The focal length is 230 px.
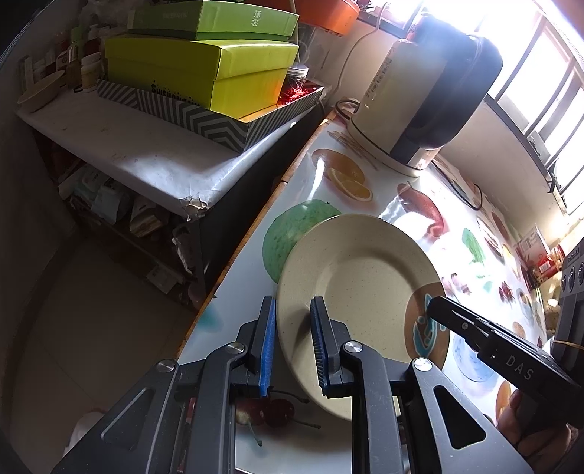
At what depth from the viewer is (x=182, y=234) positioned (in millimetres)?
411

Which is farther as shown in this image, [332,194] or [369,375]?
[332,194]

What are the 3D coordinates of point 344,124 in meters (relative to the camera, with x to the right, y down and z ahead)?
(0.083, -0.180, 0.326)

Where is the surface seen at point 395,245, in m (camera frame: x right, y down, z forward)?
(0.081, 0.006, 0.166)

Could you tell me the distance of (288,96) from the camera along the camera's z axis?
0.996ft

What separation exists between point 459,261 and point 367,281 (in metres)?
0.178

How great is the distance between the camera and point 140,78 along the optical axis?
18.5cm

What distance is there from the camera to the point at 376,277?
15.5cm

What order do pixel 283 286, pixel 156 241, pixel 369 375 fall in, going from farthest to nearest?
pixel 156 241 → pixel 283 286 → pixel 369 375

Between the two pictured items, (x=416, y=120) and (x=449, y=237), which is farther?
(x=449, y=237)

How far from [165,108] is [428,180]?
1.290ft

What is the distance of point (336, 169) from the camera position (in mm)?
238

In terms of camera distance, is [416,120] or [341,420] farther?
[416,120]

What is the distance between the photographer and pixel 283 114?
0.792 feet

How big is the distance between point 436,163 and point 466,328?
1.322 ft

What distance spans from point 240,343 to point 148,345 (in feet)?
2.332

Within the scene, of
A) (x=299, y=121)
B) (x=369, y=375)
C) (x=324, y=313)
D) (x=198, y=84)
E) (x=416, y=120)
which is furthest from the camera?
(x=299, y=121)

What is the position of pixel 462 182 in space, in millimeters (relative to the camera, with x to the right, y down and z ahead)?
(396, -132, 410)

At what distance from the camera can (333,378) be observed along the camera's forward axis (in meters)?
0.066

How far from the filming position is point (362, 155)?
0.280 metres

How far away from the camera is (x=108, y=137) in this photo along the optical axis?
0.590 feet

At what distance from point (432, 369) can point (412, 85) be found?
291 mm

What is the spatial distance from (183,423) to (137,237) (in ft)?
1.465
